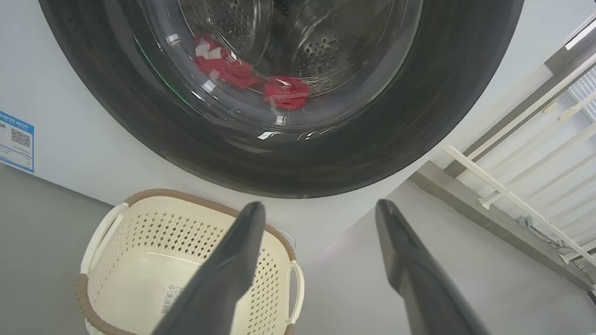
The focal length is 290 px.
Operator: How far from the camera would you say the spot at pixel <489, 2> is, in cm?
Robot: 27.6 centimetres.
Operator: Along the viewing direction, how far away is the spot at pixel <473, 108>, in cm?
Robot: 37.0 centimetres.
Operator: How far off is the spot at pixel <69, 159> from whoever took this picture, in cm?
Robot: 46.7 centimetres.
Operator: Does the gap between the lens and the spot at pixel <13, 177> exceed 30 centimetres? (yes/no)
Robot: Yes.
